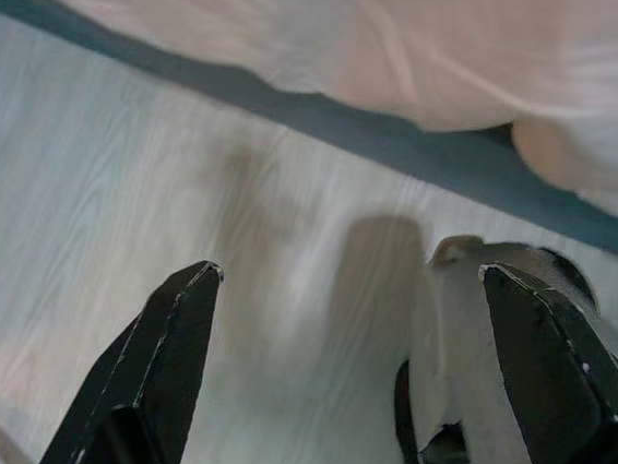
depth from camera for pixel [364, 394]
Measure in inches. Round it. Estimated at 20 in.
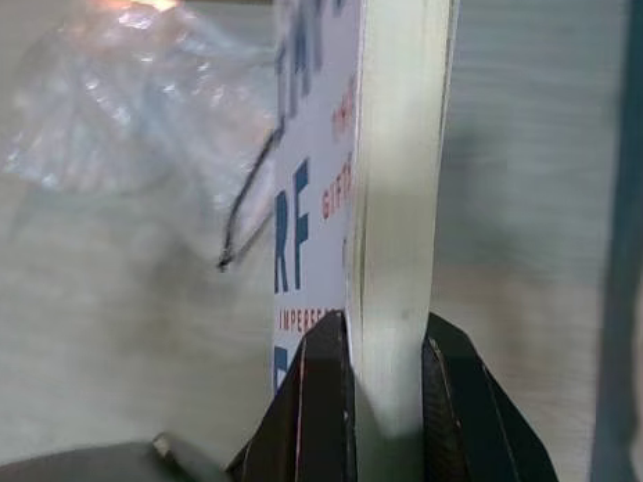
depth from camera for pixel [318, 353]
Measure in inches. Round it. Estimated at 3 in.
